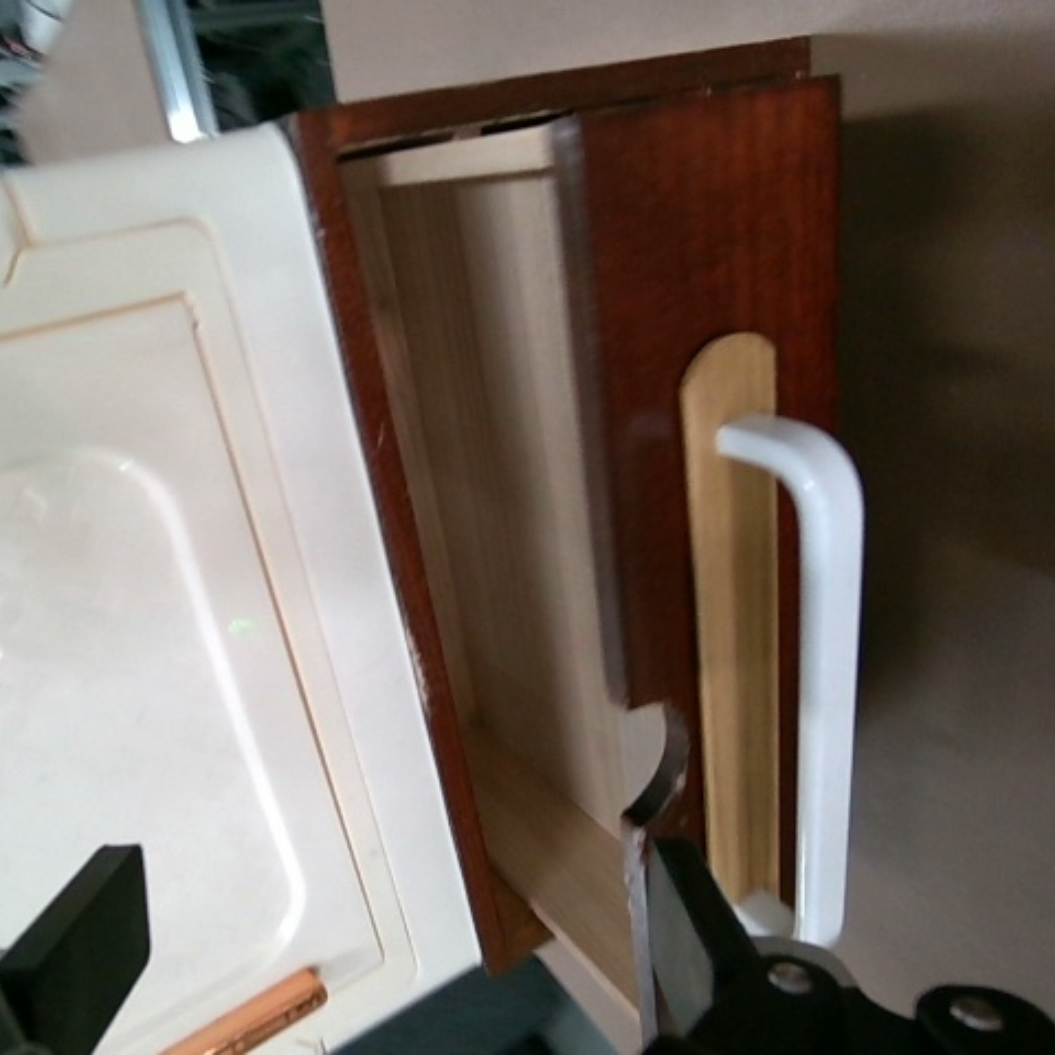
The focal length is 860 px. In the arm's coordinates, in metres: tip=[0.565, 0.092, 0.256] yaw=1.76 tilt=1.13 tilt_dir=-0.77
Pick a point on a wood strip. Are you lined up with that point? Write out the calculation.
Wood strip: pixel (728, 383)
Spot straight below the gripper: (794, 603)
Gap right in the image ≈ -0.036 m
Gap up in the image ≈ 0.041 m
Image right, in the arm's axes = (cos(yaw), sin(yaw)) = (cos(1.76), sin(1.76)) = (-0.188, 0.982)
Image up, in the arm's axes = (-sin(yaw), cos(yaw)) = (-0.982, -0.188)
Move = gap right · image right + gap up · image up = -0.036 · (-0.188, 0.982) + 0.041 · (-0.982, -0.188) = (-0.033, -0.043) m
Goal = tip + move = (0.565, 0.092) + (-0.033, -0.043) = (0.532, 0.049) m
Distance to move = √((-0.033)² + (-0.043)²) = 0.054 m
Lined up (within 0.02 m)? 0.054 ≥ 0.02, so no
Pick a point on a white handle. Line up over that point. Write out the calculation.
White handle: pixel (803, 456)
Spot straight below the gripper: (794, 603)
Gap right in the image ≈ -0.010 m
Gap up in the image ≈ 0.036 m
Image right, in the arm's axes = (cos(yaw), sin(yaw)) = (cos(1.76), sin(1.76)) = (-0.188, 0.982)
Image up, in the arm's axes = (-sin(yaw), cos(yaw)) = (-0.982, -0.188)
Move = gap right · image right + gap up · image up = -0.010 · (-0.188, 0.982) + 0.036 · (-0.982, -0.188) = (-0.033, -0.017) m
Goal = tip + move = (0.565, 0.092) + (-0.033, -0.017) = (0.532, 0.075) m
Distance to move = √((-0.033)² + (-0.017)²) = 0.037 m
Lined up to begin with (within 0.02 m)? 0.037 ≥ 0.02, so no
